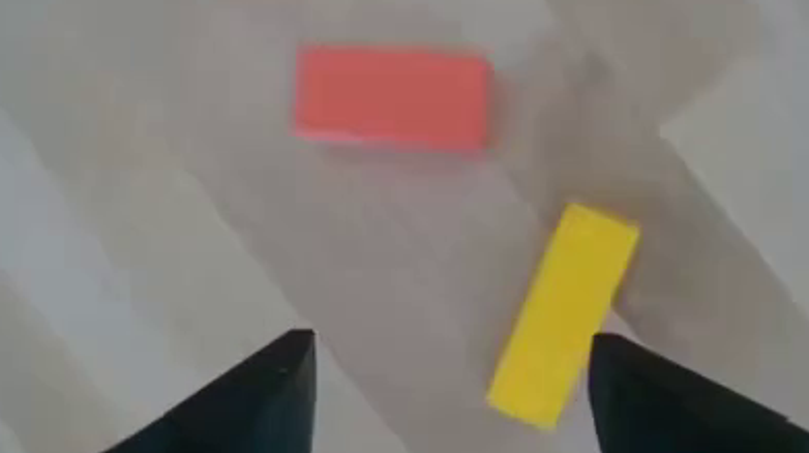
If the picture loses rows of pixels from its top, does the larger red block seen at <392, 96> outlast the yellow block seen at <561, 317>?
Answer:
No.
Were the larger red block seen at <392, 96> swapped with the yellow block seen at <561, 317>, would the larger red block seen at <392, 96> move toward the left side of the frame?
Answer:
No.
To start with the leftmost of the two items in the image, which should the arm pick up, the yellow block seen at <561, 317> or the larger red block seen at <392, 96>?
Answer:
The larger red block.
